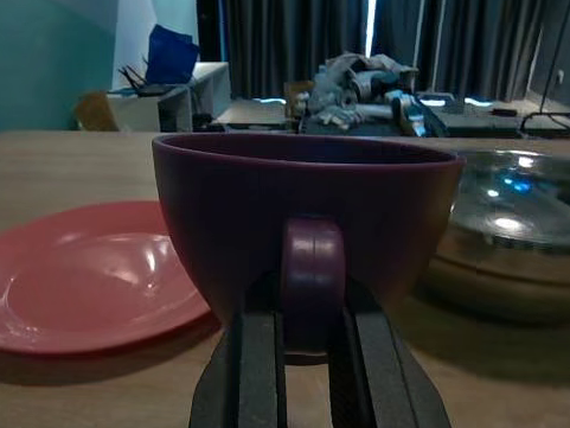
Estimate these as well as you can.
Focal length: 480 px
The surface at 532,414 or the surface at 334,363: which one is farther away from the camera?
the surface at 532,414

What's the depth of the dark purple ceramic cup at 307,232 in this frame, in inches?
3.9 inches

Tell which is farther away: the surface at 385,114 or the surface at 444,172.
the surface at 385,114

Which is the far one, the surface at 507,157 or the surface at 40,312?
the surface at 507,157

What's the distance from my viewpoint to the surface at 183,353, in inches?
9.4 inches

How much is the distance from the surface at 507,157 to the surface at 40,312, in inches?
12.8 inches

